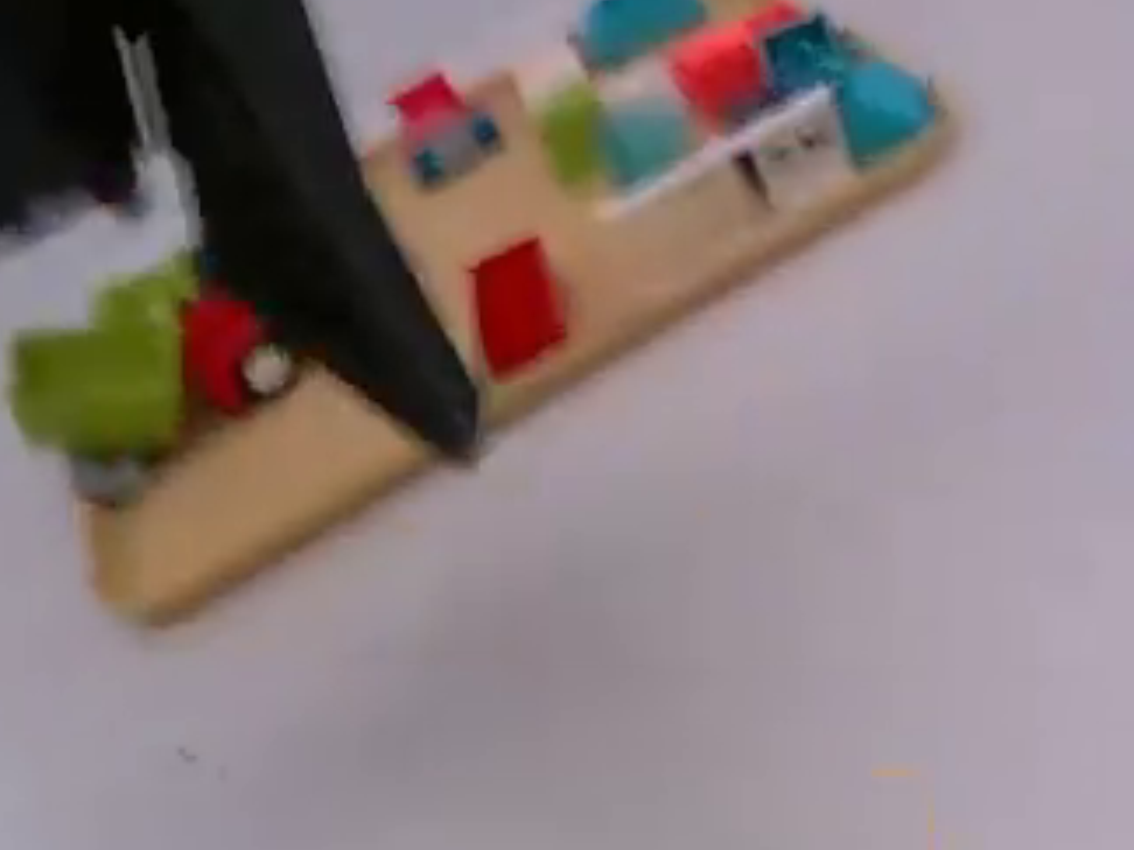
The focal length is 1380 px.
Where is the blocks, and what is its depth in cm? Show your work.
Location: (519, 302)
Edges: (478, 328), (558, 285)
Size in the image = sqrt((558 - 478)^2 + (328 - 285)^2) = 91 px
True size: about 3.4 cm
Distance from the camera = focal length * true size / size in the image = 1380 * 3.4 / 91 = 51.6 cm
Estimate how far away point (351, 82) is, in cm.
76.3
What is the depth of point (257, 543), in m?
0.505
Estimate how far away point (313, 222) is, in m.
0.178
